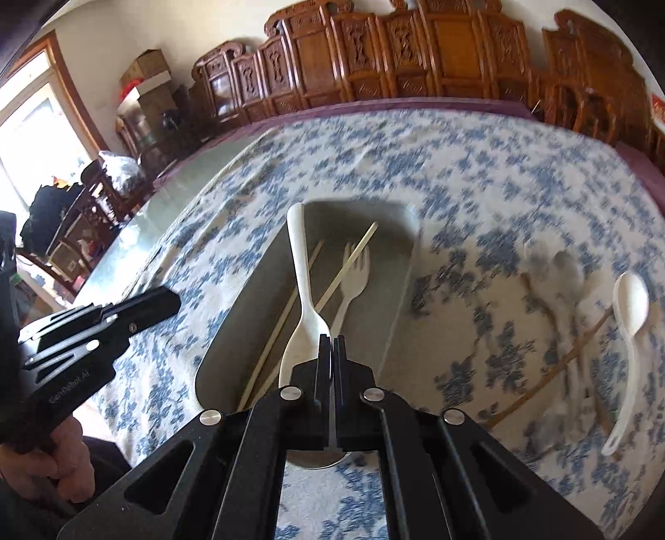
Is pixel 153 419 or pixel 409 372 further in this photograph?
pixel 153 419

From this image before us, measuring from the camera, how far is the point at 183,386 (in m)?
0.22

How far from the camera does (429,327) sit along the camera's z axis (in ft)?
0.63

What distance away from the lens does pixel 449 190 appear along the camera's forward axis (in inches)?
11.20

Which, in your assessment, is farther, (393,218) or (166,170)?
(166,170)

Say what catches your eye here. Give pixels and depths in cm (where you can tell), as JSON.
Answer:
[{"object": "white plastic fork", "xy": [351, 283], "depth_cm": 23.0}, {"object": "grey rectangular metal tray", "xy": [405, 249], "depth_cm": 23.8}, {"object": "long white plastic serving spoon", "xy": [299, 273]}, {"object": "small white soup spoon", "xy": [629, 315]}]

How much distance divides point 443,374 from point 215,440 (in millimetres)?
161

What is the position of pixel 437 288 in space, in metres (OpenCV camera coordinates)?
(0.093, 0.007, 0.211)

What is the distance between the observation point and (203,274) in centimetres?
31.7

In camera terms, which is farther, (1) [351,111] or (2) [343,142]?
(1) [351,111]

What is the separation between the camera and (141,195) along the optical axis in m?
1.35

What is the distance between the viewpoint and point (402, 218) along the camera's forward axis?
216 mm

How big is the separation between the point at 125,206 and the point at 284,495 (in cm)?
174.9

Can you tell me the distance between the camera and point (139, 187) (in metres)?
1.33

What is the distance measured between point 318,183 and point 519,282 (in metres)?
0.30

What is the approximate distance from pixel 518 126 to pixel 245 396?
0.67 meters

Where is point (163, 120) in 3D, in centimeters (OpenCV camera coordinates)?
(-117.4, -111.8, 123.8)

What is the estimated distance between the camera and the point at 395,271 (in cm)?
23.1
